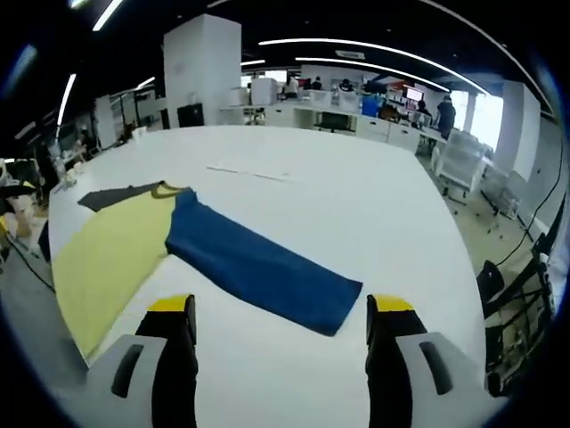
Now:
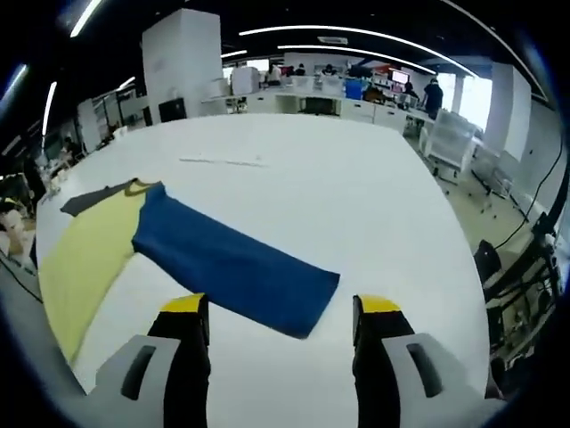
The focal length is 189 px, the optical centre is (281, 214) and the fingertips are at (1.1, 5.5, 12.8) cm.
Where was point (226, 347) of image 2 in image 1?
[253, 344]
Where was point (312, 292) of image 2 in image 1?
[337, 297]
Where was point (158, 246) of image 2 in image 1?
[193, 250]
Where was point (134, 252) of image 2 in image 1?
[168, 254]
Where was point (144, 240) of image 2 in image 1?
[178, 243]
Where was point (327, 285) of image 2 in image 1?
[351, 292]
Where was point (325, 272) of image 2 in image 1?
[349, 280]
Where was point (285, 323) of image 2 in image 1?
[315, 323]
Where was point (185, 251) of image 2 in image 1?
[221, 255]
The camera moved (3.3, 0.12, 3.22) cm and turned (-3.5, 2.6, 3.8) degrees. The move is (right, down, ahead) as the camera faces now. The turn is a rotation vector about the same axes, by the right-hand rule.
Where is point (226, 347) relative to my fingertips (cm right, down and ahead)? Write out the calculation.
In image 1: (253, 344)
Lens distortion: too large to triangulate
Estimated depth: about 14.5 cm
Right of the camera: about -5.3 cm
Down from the camera: about 12.9 cm
From the fingertips = (right, down, depth) - fingertips = (-5.3, 12.9, 14.5) - (1.1, 5.5, 12.8) = (-6.4, 7.4, 1.7) cm
If I closed now, would that point be between the fingertips? no
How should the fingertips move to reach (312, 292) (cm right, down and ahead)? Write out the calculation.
In image 1: (337, 297)
Lens distortion: too large to triangulate
Estimated depth: about 19.1 cm
Right of the camera: about 3.3 cm
Down from the camera: about 8.4 cm
From the fingertips = (right, down, depth) - fingertips = (3.3, 8.4, 19.1) - (1.1, 5.5, 12.8) = (2.2, 2.9, 6.3) cm
If I closed now, would that point be between the fingertips? no
